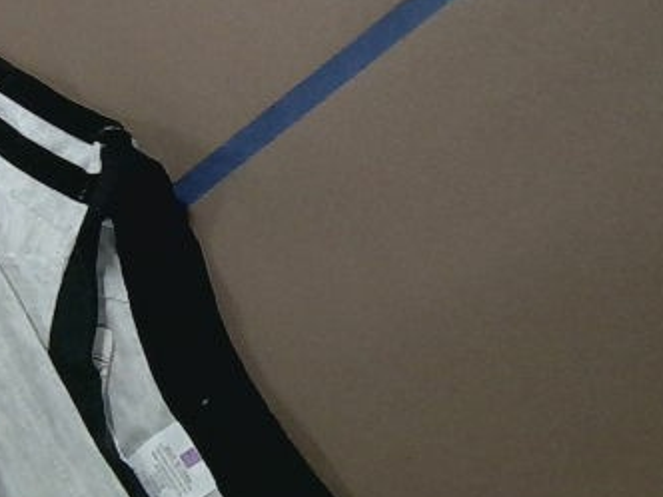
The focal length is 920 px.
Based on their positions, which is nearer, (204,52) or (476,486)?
(476,486)

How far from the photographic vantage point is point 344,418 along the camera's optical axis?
286 mm

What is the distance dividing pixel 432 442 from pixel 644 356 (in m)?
0.065

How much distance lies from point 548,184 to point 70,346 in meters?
0.165

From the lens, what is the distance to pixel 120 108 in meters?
0.323

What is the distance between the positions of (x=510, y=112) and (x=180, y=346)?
0.421 feet

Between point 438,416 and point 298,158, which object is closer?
point 438,416

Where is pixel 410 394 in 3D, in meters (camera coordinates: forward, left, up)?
(0.281, -0.024, -0.044)

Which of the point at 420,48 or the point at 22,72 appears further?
the point at 22,72

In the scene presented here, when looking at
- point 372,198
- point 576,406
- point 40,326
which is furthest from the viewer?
point 40,326

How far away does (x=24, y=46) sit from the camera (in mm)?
338

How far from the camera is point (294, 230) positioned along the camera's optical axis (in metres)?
0.298

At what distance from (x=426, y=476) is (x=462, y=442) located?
1.5cm

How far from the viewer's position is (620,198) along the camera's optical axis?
0.271 meters

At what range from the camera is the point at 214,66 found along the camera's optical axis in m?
0.313

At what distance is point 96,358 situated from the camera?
310 mm

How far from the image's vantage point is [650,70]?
274 mm

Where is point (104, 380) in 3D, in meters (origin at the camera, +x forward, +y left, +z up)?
(0.308, 0.077, -0.045)

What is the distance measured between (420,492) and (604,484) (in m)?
0.052

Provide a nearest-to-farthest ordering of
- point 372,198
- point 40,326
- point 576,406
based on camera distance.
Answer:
point 576,406
point 372,198
point 40,326

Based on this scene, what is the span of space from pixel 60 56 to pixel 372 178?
128mm

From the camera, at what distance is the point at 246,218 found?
0.304m

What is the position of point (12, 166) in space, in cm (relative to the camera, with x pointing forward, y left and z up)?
(32.4, 11.4, 2.9)
